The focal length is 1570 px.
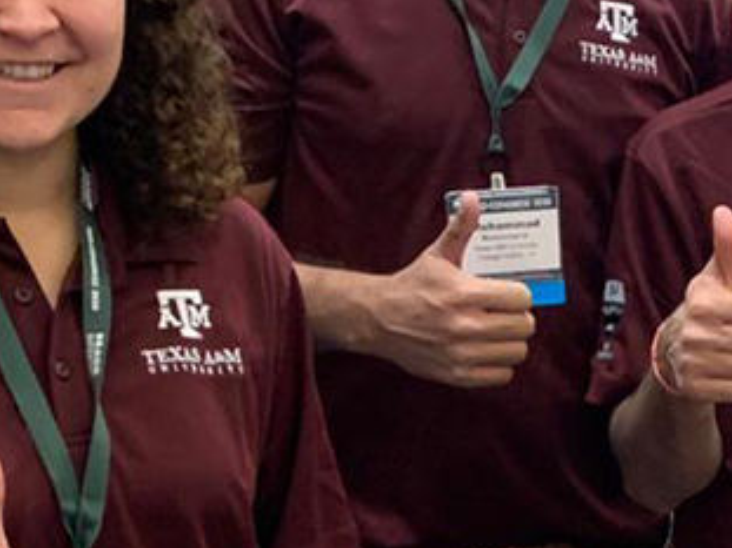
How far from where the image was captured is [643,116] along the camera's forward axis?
1705mm

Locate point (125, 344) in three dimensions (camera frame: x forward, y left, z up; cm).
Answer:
(127, 18, -5)

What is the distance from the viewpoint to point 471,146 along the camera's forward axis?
1.69m

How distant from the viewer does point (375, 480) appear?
1.72 m

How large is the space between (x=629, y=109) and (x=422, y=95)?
23 centimetres

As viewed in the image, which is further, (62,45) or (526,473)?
(526,473)

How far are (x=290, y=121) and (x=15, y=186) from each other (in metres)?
0.52

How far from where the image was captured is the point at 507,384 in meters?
1.68

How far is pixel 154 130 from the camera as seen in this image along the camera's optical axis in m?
1.33

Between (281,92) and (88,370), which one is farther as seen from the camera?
(281,92)

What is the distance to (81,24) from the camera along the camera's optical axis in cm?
122

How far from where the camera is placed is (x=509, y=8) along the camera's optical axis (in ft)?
5.61

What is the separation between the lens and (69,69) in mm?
1237

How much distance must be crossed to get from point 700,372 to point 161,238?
1.59ft

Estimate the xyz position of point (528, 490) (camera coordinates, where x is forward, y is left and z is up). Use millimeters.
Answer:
(1683, -175, -231)

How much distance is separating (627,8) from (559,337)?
0.38 metres

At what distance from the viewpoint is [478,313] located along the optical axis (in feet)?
4.99

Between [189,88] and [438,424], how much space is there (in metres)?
0.52

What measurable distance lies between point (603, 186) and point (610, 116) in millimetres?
78

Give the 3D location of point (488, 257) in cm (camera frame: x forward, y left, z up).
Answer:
(163, -13, 2)

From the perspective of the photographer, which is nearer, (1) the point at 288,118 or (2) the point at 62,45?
(2) the point at 62,45
